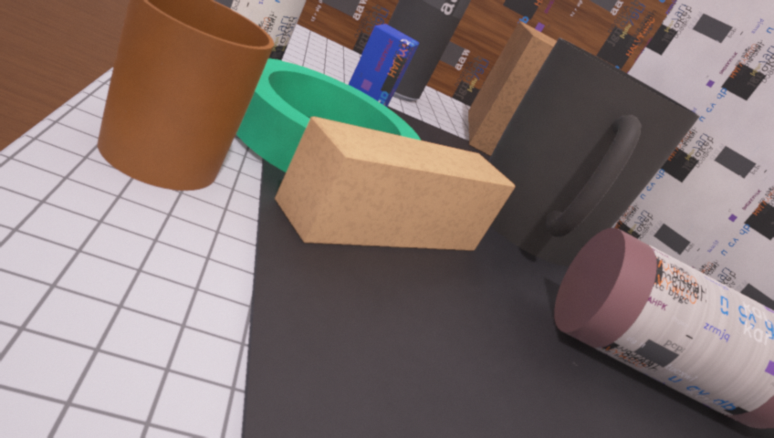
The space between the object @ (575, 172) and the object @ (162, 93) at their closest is 6 inches.
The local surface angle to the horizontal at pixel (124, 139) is 87°.
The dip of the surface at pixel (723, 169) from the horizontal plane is 90°.
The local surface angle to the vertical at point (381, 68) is 0°.
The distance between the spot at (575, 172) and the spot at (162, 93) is 8 inches.
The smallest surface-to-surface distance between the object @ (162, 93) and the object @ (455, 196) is 1 inch.
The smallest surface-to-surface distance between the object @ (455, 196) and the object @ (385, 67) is 4 inches.
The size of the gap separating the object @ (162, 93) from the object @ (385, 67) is 5 inches.
